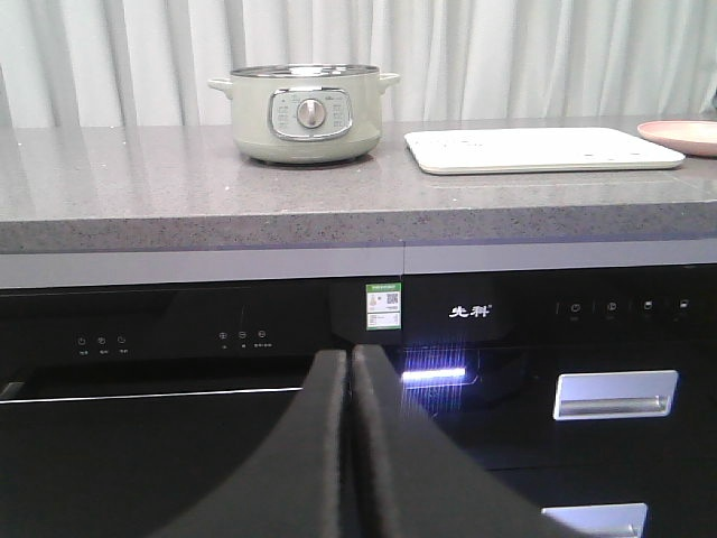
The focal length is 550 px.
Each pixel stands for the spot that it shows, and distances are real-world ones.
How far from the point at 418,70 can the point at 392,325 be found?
702 mm

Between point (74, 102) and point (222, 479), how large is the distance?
905 millimetres

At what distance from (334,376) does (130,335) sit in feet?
2.18

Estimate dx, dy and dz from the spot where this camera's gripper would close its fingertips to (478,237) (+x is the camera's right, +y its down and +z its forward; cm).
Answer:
(15.4, -4.0, 51.8)

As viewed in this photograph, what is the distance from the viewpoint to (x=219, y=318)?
702mm

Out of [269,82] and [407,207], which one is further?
[269,82]

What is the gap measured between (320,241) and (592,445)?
465 millimetres

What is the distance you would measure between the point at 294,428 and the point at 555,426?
29.41 inches

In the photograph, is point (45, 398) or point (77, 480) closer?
point (45, 398)

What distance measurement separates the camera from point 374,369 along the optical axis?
10.6 cm

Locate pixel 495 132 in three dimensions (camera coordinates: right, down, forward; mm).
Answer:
(279, -209, 1028)

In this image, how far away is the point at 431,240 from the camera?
0.64 metres

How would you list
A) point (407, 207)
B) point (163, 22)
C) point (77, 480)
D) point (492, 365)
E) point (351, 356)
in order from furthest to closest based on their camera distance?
point (163, 22)
point (77, 480)
point (492, 365)
point (407, 207)
point (351, 356)

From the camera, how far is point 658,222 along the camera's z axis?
26.05 inches

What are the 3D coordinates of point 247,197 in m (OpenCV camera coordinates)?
(-0.126, -0.061, 0.709)

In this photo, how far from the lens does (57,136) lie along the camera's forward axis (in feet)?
3.73

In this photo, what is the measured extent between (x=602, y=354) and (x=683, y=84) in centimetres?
84.3

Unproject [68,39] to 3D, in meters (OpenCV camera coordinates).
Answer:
(-0.585, -0.436, 1.180)

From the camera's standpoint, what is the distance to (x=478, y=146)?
940mm

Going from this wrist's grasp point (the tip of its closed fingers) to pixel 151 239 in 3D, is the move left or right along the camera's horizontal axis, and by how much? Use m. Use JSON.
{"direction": "left", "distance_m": 0.228}

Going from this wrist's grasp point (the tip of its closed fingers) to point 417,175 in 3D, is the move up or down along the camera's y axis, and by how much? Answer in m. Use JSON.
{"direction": "up", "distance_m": 0.131}

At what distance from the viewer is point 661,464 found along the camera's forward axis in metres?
0.77

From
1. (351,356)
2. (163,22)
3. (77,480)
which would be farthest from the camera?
(163,22)

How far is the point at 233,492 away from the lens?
6.8 cm

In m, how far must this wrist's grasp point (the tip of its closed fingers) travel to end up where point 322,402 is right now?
0.03

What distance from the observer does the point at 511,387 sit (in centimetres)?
71.4
